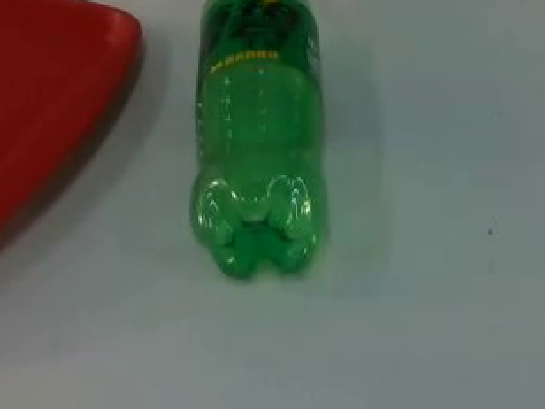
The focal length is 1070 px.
I want to know how far the surface at (455, 296) is from the camera.
a: 0.133 meters
b: 0.069 meters
c: 0.257 meters
d: 0.498 meters
d: 0.498 meters
Camera-to-surface at (514, 18) range?
a: 0.308 meters
b: 0.648 meters
b: 0.648 meters
Estimate depth: the surface at (264, 246).
a: 0.496 meters
b: 0.329 meters
c: 0.218 meters
a: 0.496 meters
Less than 0.83 meters between the lens and the surface at (183, 64)?
a: Yes
b: No
a: Yes
Need depth of the surface at (379, 379) from the camera.
a: 0.940 meters
b: 0.115 meters
c: 0.467 meters
d: 0.232 meters
c: 0.467 meters
Say whether the surface at (344, 222) is located less than 0.2 meters from the camera that shot this.
a: No
b: Yes
a: No
Guess how far the surface at (177, 11) is from the lens.
a: 0.207 meters
b: 0.676 meters
c: 0.374 meters
d: 1.221 meters
b: 0.676 meters
What is the Euclidean distance between the surface at (344, 222) and the surface at (455, 296)?
a: 0.215 meters
b: 0.369 meters
c: 0.125 meters
d: 0.073 meters
d: 0.073 meters
